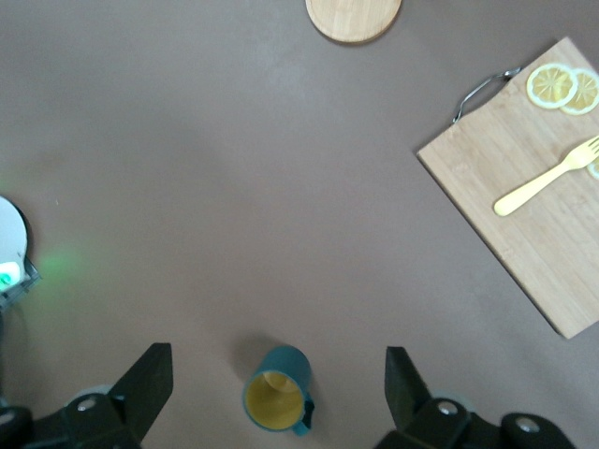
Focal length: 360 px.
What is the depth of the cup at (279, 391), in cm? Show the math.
Physical size ≈ 11.4 cm
Edges: (274, 432), (286, 346)
Apparent size = √((286 - 274)² + (432 - 346)²) = 87 px
Distance = focal length · physical size / apparent size = 360 · 11.4 / 87 = 47.2 cm
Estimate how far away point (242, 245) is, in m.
0.559
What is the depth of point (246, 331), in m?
0.564
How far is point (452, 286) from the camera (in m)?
0.520
